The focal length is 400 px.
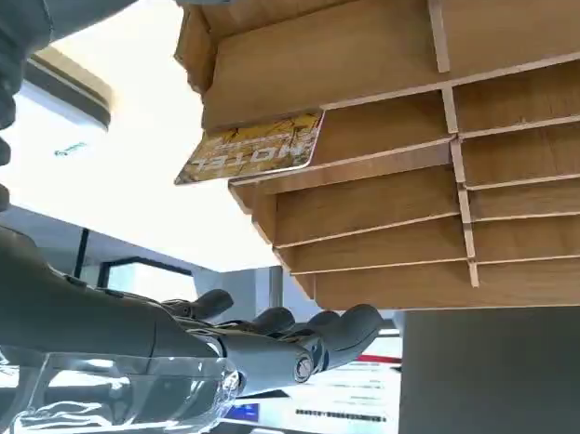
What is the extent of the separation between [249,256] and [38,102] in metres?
0.439

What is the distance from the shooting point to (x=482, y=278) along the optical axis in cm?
22.2

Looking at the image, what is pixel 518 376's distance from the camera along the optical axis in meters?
0.256

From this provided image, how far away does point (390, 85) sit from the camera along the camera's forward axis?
14.4 centimetres

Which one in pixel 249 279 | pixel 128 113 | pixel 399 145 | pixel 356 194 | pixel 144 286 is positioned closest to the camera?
pixel 399 145

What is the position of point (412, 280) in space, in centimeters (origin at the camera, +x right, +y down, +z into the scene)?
(7.2, 3.7, 23.8)

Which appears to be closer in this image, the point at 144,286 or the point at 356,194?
the point at 356,194

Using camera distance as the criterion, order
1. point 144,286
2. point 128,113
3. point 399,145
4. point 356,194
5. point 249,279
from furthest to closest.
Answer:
point 144,286
point 249,279
point 128,113
point 356,194
point 399,145

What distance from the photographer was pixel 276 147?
0.146 m

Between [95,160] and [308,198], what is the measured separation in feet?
0.761

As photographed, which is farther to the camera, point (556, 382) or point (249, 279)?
point (249, 279)

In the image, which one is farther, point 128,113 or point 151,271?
point 151,271

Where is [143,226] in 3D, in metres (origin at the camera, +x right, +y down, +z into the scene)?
(-0.196, 0.012, 0.532)

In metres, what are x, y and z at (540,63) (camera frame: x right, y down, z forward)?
(0.079, -0.048, 0.128)

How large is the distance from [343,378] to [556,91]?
773.3cm

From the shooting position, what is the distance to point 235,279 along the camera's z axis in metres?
1.564

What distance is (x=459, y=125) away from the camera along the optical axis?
15.5cm

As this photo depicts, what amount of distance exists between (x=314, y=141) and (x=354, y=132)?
41 mm

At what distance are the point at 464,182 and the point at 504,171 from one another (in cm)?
1.6

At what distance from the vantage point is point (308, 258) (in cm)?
24.3

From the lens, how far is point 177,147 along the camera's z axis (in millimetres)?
341

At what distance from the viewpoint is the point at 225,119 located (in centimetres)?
16.8

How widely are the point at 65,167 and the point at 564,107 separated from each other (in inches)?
15.08
